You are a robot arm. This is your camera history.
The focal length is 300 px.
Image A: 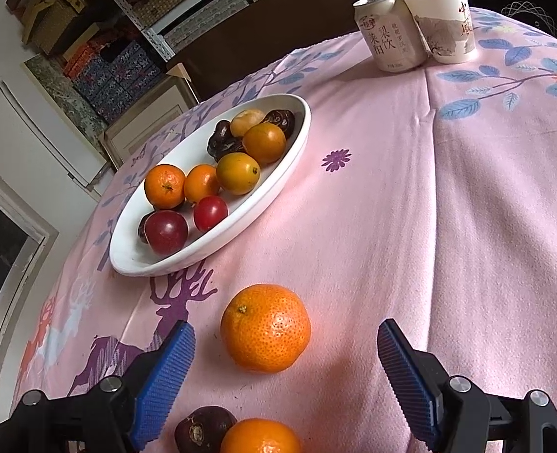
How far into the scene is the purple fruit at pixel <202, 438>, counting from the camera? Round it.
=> 12 centimetres
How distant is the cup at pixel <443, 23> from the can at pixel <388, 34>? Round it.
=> 6 centimetres
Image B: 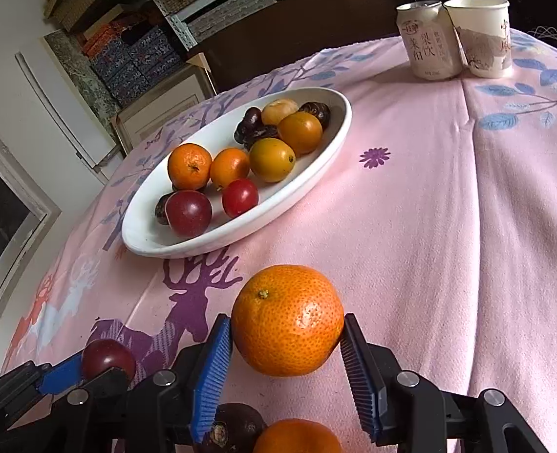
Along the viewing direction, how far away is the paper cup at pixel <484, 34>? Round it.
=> 20 centimetres
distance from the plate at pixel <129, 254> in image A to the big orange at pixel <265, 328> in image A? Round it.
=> 22 centimetres
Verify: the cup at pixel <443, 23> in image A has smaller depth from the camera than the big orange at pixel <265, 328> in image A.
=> no
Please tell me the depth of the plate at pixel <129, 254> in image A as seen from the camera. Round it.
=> 29 centimetres
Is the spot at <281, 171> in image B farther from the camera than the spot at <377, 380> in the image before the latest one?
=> yes
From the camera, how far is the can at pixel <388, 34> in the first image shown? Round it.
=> 25 centimetres
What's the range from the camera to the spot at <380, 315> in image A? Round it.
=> 14 centimetres
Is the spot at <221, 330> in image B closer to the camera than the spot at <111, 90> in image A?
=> yes
